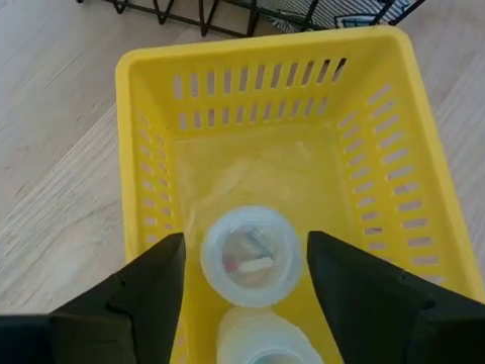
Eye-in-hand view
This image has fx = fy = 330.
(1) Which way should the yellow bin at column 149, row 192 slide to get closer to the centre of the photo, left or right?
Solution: right
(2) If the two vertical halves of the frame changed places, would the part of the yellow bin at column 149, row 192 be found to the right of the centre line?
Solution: yes
